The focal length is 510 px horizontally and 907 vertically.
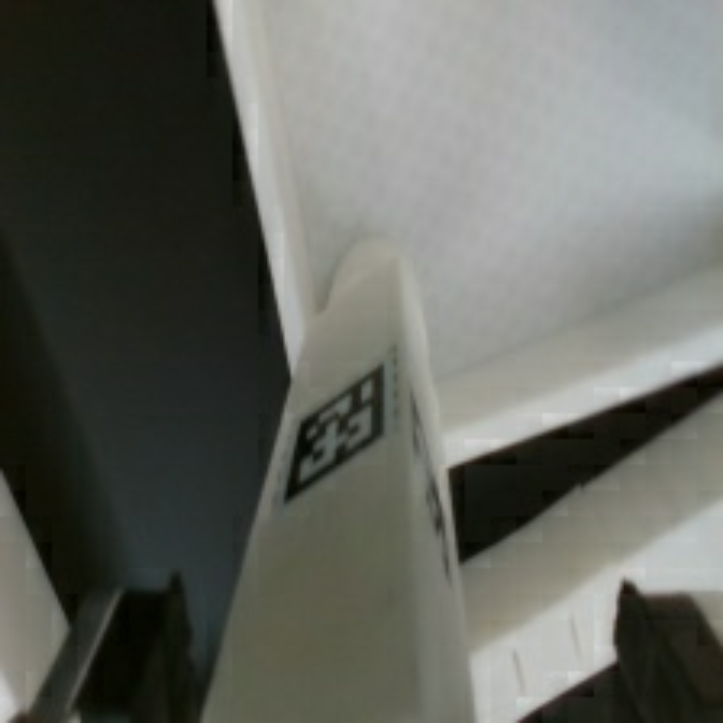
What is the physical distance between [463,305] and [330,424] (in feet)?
0.298

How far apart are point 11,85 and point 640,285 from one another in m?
0.222

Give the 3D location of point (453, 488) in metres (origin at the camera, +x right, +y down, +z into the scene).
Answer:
(0.034, 0.029, 0.198)

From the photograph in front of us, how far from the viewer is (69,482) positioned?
0.668 feet

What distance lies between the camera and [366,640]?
65 millimetres

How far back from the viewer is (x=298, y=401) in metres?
0.122

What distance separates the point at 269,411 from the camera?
0.195m

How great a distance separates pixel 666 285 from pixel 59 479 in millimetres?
233

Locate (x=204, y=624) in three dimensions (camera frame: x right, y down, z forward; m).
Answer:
(-0.068, 0.064, 0.215)

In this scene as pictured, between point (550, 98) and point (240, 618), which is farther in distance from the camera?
point (550, 98)

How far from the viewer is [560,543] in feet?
0.606

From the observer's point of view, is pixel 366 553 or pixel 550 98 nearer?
pixel 366 553

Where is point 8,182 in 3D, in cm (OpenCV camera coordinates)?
(-12.7, -3.5, 18.1)

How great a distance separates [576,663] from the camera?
0.572 ft

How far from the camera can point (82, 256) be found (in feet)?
0.608

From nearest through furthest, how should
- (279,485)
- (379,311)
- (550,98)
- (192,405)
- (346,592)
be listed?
(346,592)
(279,485)
(379,311)
(550,98)
(192,405)

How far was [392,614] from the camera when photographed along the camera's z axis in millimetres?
66

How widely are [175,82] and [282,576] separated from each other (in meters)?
0.127

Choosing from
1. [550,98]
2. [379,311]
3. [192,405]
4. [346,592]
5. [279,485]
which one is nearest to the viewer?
[346,592]

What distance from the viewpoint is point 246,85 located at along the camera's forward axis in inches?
5.82

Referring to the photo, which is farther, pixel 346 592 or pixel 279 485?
pixel 279 485

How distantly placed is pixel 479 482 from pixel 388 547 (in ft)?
0.428
